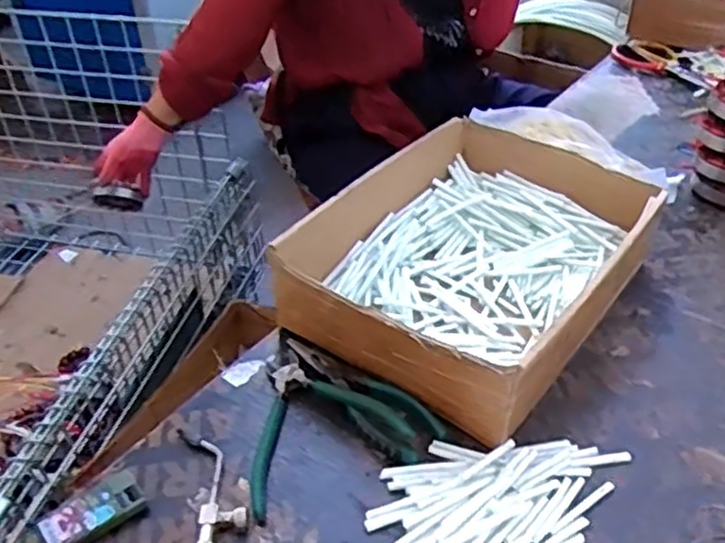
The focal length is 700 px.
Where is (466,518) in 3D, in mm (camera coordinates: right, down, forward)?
(71, 169, 480)

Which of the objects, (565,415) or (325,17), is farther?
(325,17)

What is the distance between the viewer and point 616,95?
1.012 metres

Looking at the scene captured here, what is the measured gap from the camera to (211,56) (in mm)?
1124

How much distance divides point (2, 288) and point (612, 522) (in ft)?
4.210

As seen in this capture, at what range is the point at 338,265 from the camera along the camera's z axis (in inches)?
26.30

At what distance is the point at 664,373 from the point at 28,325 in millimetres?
1106

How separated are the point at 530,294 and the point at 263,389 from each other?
0.875ft

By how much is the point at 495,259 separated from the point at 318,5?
1.839ft

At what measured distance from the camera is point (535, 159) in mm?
780

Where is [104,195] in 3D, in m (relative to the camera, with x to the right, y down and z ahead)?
(-0.446, -0.131, 1.207)

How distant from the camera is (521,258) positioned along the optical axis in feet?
2.284

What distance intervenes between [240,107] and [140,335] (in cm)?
45.6

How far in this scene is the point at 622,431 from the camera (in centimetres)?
55.1

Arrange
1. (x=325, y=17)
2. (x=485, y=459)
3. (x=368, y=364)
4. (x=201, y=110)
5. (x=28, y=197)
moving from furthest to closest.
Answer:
(x=28, y=197), (x=201, y=110), (x=325, y=17), (x=368, y=364), (x=485, y=459)

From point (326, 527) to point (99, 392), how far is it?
0.531 meters

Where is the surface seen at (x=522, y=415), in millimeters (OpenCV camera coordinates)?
(126, 113, 549)

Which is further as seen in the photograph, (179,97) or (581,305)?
(179,97)

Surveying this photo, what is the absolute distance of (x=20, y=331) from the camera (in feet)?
4.194

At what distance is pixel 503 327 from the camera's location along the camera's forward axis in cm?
62.4

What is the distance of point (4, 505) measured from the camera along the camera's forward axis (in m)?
0.748

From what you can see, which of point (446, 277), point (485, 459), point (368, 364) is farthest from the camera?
point (446, 277)

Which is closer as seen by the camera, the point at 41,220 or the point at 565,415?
the point at 565,415
